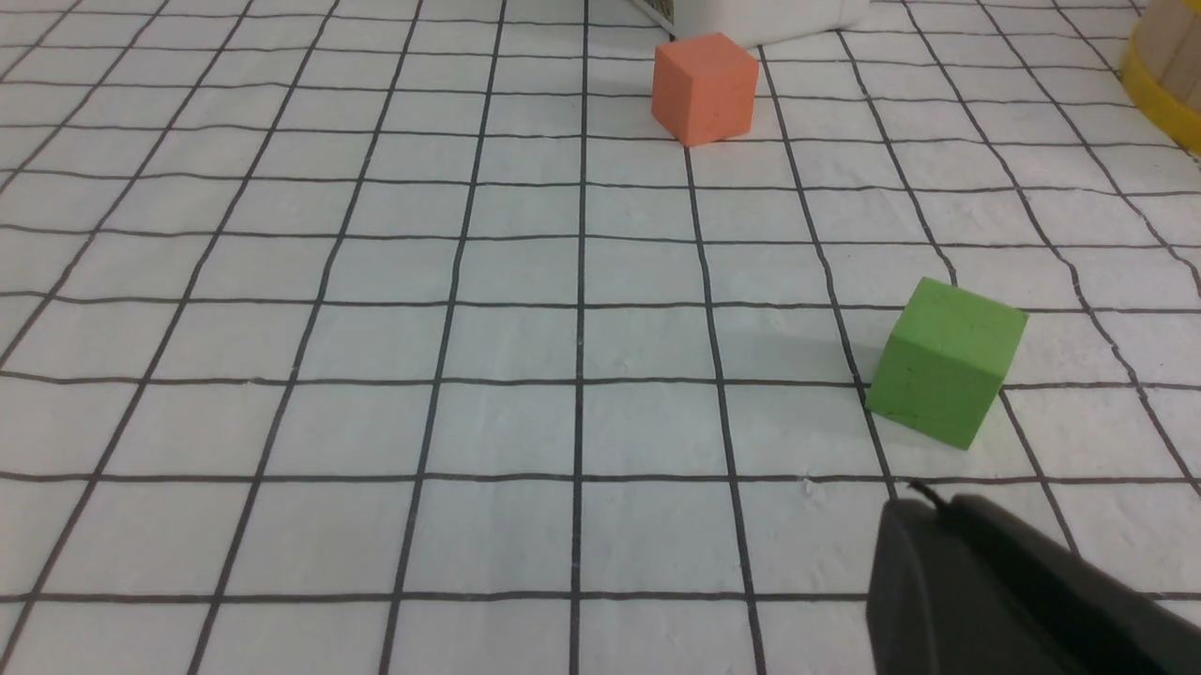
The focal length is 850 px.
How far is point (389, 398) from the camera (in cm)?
28.9
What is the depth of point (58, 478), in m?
0.261
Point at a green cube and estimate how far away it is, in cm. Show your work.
Pixel: (947, 361)
Edge pixels: (917, 429), (973, 294)
Size in pixels = sqrt((973 - 917)^2 + (429 - 294)^2) = 146 px
True size: about 4.8 cm
Depth = focal length * true size / size in pixels = 850 * 4.8 / 146 = 27.9 cm
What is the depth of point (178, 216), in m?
0.357
